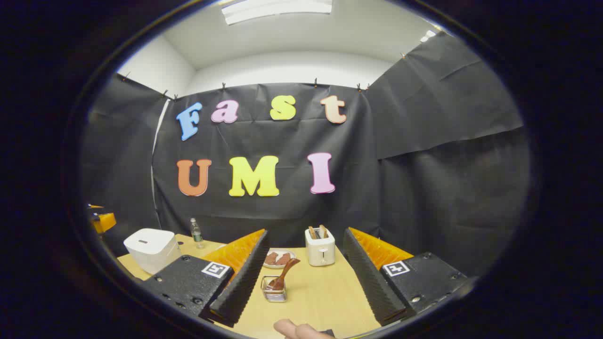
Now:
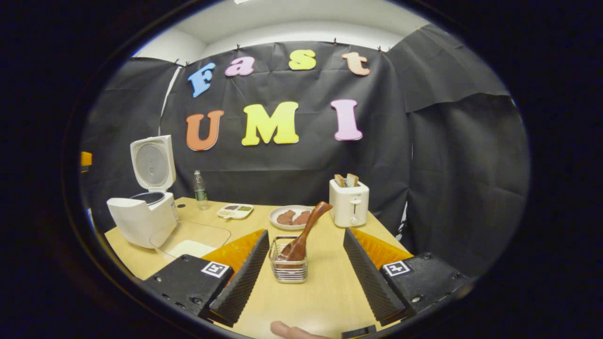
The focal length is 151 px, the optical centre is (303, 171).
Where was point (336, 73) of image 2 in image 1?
[313, 123]
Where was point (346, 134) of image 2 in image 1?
[321, 188]
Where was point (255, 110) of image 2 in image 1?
[239, 163]
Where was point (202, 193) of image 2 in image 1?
[199, 236]
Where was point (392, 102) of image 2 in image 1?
[365, 150]
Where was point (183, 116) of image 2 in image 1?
[173, 159]
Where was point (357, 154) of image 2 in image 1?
[331, 202]
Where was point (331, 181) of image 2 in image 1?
[306, 231]
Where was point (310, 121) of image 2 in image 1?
[289, 175]
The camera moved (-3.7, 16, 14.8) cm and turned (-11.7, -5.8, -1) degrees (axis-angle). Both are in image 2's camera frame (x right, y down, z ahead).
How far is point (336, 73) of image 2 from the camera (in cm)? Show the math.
Same point in image 1: (313, 123)
Lens distortion: too large to triangulate
Depth by eye: about 83.8 cm
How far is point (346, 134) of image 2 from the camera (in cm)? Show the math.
Same point in image 1: (321, 188)
Lens distortion: too large to triangulate
Depth by eye: about 87.0 cm
